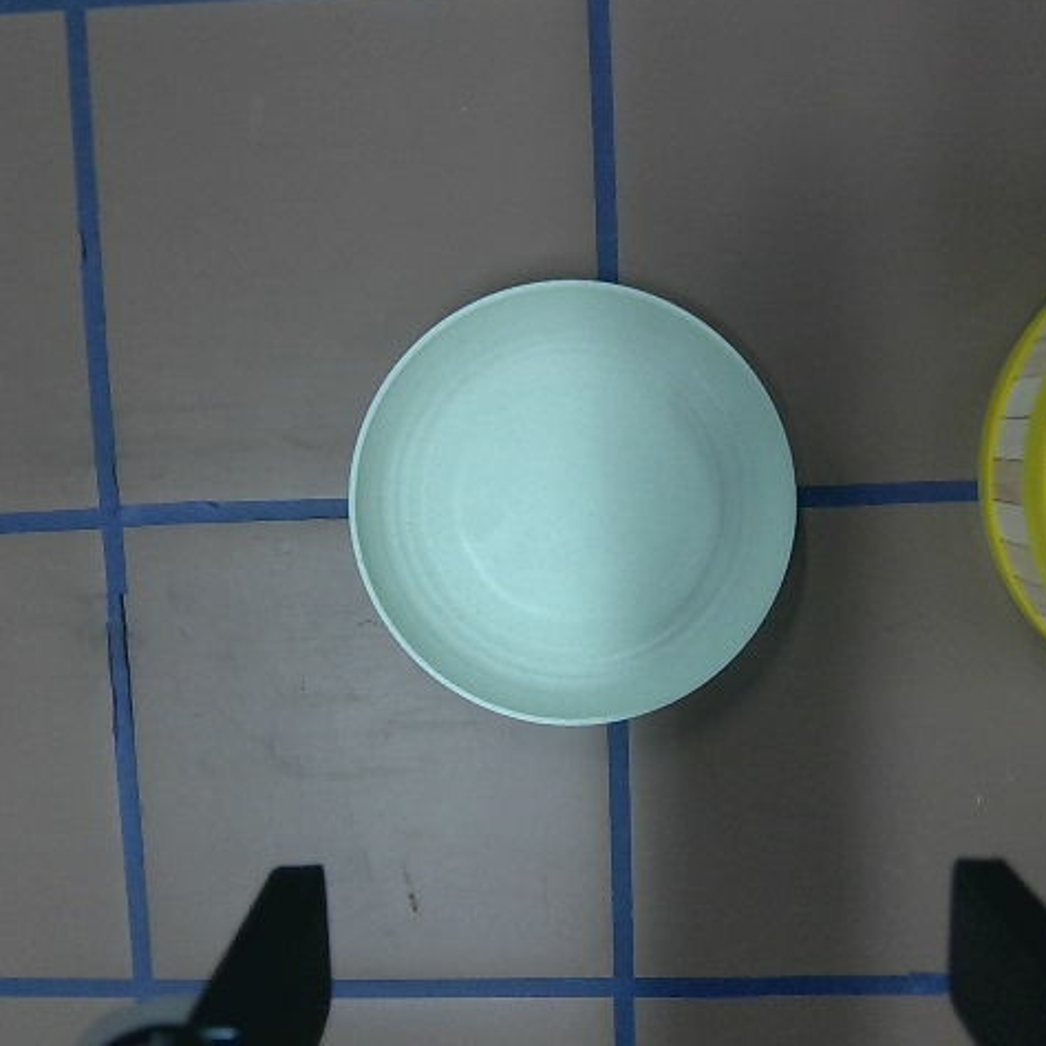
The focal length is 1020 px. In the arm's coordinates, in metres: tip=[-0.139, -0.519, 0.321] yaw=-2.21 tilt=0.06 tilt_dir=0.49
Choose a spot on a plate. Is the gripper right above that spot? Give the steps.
Plate: pixel (574, 497)
Where the gripper would land: (615, 585)
Error right in the image ≈ -0.019 m
Error up in the image ≈ 0.042 m
Image right, in the arm's axes = (cos(yaw), sin(yaw)) = (cos(-2.21), sin(-2.21)) = (-0.597, -0.803)
Image up, in the arm's axes = (-sin(yaw), cos(yaw)) = (0.803, -0.597)
Move = error right · image right + error up · image up = -0.019 · (-0.597, -0.803) + 0.042 · (0.803, -0.597) = (0.045, -0.010) m
Target = tip + move = (-0.139, -0.519) + (0.045, -0.010) = (-0.094, -0.529) m
Distance to move = √(0.045² + (-0.010)²) = 0.046 m
Lined up (within 0.02 m)? 0.046 ≥ 0.02, so no
